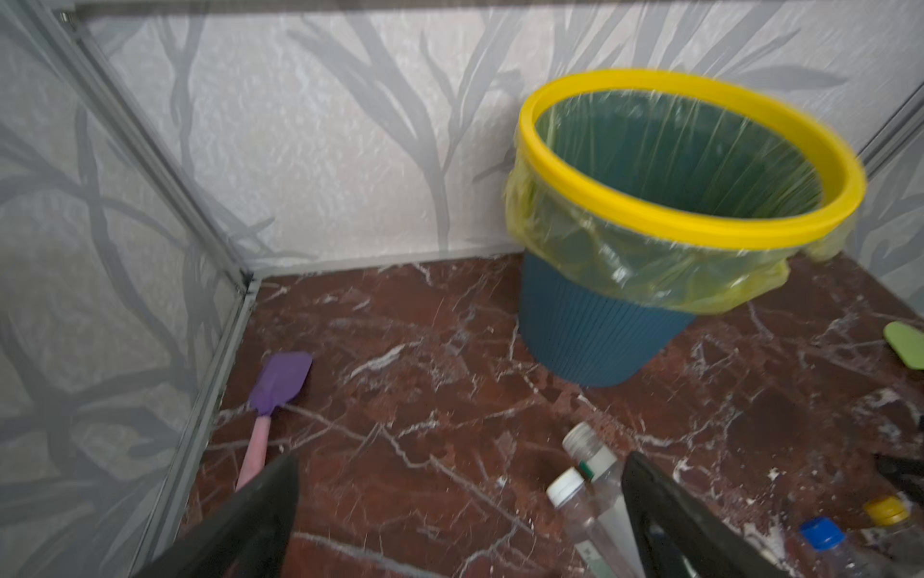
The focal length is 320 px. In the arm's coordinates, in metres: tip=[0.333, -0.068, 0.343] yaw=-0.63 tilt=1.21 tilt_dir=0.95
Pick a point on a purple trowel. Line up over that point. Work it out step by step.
Purple trowel: at (284, 374)
Spot straight below the gripper: (459, 570)
Gap right in the picture ≈ -0.247 m
Gap up in the picture ≈ 0.202 m
Picture right, in the arm's axes = (cos(yaw), sin(yaw)) = (cos(-0.63), sin(-0.63)) = (0.808, -0.589)
Picture up, in the arm's axes = (-sin(yaw), cos(yaw)) = (0.589, 0.808)
Move = gap right × picture right + gap up × picture up = -0.247 × (0.808, -0.589) + 0.202 × (0.589, 0.808) = (-0.081, 0.309) m
New position = tip + move = (0.333, -0.068) + (-0.081, 0.309) = (0.252, 0.241) m
Length of the move = √((-0.081)² + 0.309²) = 0.319 m
Lined up to begin with (within 0.02 m)? 0.319 ≥ 0.02, so no
